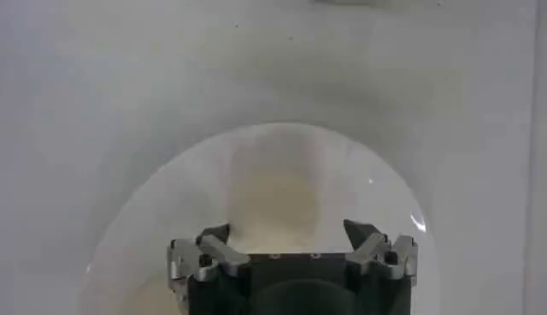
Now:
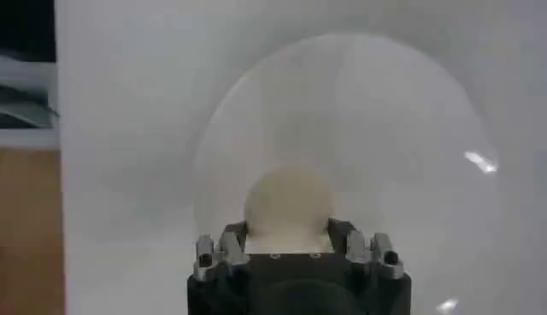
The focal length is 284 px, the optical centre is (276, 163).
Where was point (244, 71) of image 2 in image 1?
[179, 149]
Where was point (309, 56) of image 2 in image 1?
[260, 138]
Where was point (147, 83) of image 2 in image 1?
[47, 156]
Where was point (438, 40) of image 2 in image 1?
[403, 129]
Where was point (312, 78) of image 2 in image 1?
[261, 164]
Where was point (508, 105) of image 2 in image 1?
[468, 202]
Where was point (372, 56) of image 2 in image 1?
[332, 142]
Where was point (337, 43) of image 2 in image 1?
[294, 124]
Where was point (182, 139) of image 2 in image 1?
[88, 230]
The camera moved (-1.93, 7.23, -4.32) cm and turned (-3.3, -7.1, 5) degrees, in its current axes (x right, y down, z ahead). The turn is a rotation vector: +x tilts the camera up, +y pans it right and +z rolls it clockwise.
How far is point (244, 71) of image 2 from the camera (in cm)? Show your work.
Match in image 1: (179, 149)
Lens distortion: small
With the camera's turn undone = (179, 149) rotated by (3.3, 7.1, -5) degrees = (215, 140)
Disparity in y = 140 - 71 = 69 px
Pixels from centre = 140 - 163 = -23 px
Depth = (focal length · move down - pixels from centre · move ahead) / disparity = (284 · 7.23 - (-23) · (-4.32)) / 69 = (2053.32 - 99.36) / 69 = 1953.96 / 69 = 28.3 cm
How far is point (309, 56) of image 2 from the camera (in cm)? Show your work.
Match in image 1: (260, 138)
Lens distortion: small
With the camera's turn undone = (260, 138) rotated by (3.3, 7.1, -5) degrees = (292, 121)
Disparity in y = 121 - 56 = 65 px
Pixels from centre = 121 - 163 = -42 px
Depth = (focal length · move down - pixels from centre · move ahead) / disparity = (284 · 7.23 - (-42) · (-4.32)) / 65 = (2053.32 - 181.44) / 65 = 1871.88 / 65 = 28.8 cm
